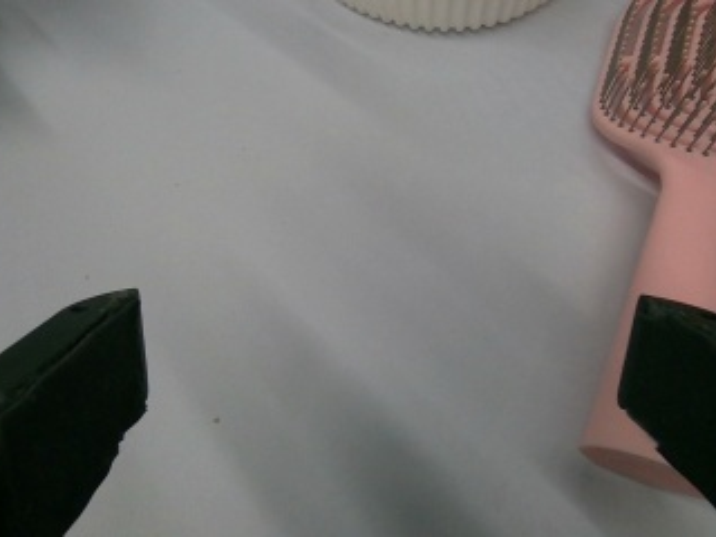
### Find the distance between the surface at (520,491) and the camera.
a) 0.137 m
b) 0.258 m
a

### From the camera's point of view, how much farther is the surface at (180,238) than the surface at (661,475)?
a) 0.061 m
b) 0.097 m
a

### Does the surface at (415,171) appear closer to the camera than the surface at (459,23) in this picture?
a) No
b) Yes
b

### Okay, the surface at (468,249) versus the surface at (497,77): which one's closer to the camera?
a) the surface at (497,77)
b) the surface at (468,249)
b

